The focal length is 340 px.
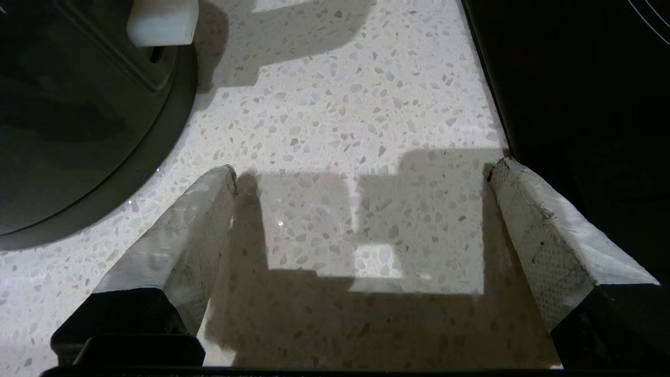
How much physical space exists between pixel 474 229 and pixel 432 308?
30 mm

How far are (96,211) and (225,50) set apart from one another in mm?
83

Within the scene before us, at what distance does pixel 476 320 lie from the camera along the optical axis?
4.29 inches

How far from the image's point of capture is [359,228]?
0.395ft

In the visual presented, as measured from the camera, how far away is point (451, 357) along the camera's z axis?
0.11 m

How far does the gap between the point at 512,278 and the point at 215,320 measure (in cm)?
10.1

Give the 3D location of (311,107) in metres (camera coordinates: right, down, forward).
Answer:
(-0.010, -0.034, 0.135)

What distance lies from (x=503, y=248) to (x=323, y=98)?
8.6cm

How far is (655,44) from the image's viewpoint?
0.12 m

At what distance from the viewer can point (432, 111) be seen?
12.9 centimetres

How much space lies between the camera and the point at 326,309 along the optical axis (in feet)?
0.38

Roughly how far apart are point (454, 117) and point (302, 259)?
0.252 ft

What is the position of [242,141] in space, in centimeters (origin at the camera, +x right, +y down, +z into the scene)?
(-3.8, -2.1, 13.4)

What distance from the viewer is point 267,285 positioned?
0.12 metres

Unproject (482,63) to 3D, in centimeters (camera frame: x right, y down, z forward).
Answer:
(5.6, -5.0, 13.0)

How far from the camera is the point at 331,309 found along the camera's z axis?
0.377ft

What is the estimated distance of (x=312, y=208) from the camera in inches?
4.89

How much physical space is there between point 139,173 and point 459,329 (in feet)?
0.42
